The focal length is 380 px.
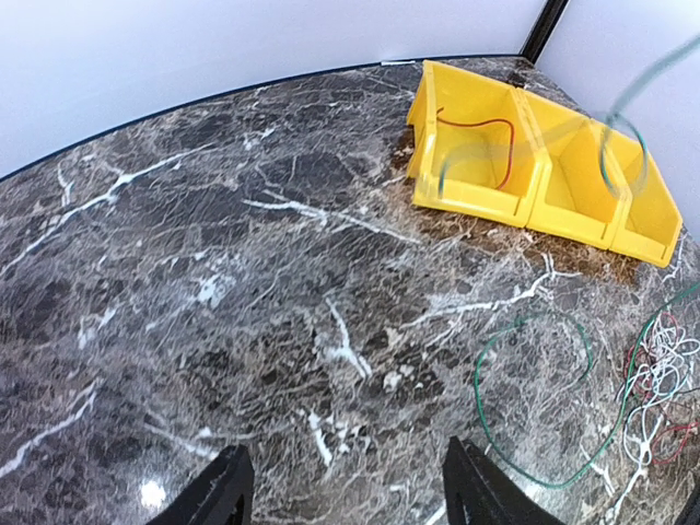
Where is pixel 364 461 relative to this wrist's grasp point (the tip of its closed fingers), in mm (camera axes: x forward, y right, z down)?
(150, 15, 86)

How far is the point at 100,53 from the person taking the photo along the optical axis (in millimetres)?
304

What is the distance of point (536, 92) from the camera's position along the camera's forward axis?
0.552 meters

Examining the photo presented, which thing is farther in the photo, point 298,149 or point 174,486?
point 298,149

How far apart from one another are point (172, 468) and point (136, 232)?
204 millimetres

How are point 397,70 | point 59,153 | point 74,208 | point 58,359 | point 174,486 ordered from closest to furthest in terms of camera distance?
point 174,486
point 58,359
point 74,208
point 59,153
point 397,70

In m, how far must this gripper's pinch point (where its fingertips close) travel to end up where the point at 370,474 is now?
0.175

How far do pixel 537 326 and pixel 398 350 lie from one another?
0.143 metres

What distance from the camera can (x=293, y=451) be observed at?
240mm

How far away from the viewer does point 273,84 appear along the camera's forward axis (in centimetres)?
44.4

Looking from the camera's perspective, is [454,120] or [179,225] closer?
[179,225]

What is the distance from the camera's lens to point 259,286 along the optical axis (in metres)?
0.299

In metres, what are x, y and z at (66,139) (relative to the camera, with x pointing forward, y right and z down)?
(0.356, -0.336, -0.152)

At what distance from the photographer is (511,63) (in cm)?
59.4

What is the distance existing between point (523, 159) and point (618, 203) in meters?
0.125

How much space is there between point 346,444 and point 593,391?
244mm

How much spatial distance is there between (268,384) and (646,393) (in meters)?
0.391

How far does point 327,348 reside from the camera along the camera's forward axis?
0.924 ft

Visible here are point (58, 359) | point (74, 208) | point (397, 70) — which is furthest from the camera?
point (397, 70)

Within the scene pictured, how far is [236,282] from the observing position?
297 mm

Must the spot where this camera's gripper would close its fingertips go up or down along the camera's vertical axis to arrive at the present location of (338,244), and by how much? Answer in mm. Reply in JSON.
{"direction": "up", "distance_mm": 71}

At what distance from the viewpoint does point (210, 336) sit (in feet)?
0.891

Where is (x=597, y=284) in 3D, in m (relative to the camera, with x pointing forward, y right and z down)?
(0.356, 0.290, 0.023)

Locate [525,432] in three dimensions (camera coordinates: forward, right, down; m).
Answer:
(0.266, 0.154, 0.140)

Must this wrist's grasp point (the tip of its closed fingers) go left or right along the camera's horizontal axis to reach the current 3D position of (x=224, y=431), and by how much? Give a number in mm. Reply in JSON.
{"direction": "left", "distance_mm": 85}

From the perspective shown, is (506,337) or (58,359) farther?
(506,337)

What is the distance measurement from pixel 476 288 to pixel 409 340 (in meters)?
0.086
